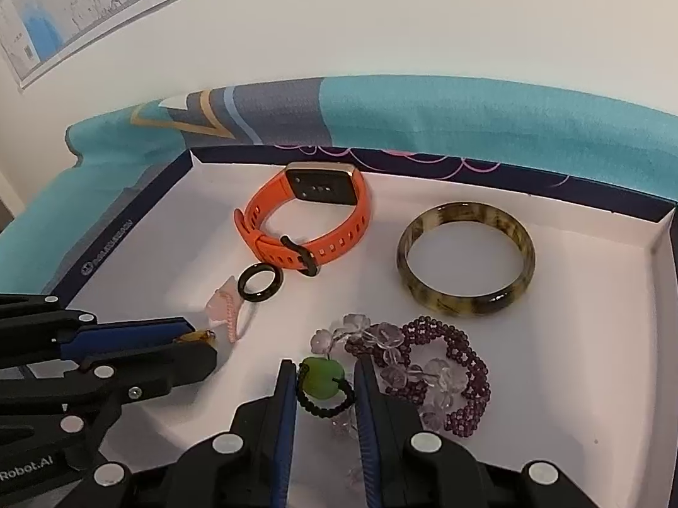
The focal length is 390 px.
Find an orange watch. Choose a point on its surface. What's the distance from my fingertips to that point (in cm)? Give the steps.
Where the fingertips would meet: at (325, 382), depth ~ 12.9 cm
Orange watch: at (331, 182), depth ~ 20.0 cm
Ahead = object depth - fingertip depth = 20.0 - 12.9 = 7.1 cm
Right of the fingertips ~ 0.4 cm
Down from the fingertips ~ -8.6 cm
Distance = sqrt(ahead**2 + right**2 + down**2) = sqrt(7.1**2 + 0.4**2 + (-8.6)**2) = 11.2 cm
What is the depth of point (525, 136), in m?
0.19
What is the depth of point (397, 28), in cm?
20.2
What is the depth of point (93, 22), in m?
0.30
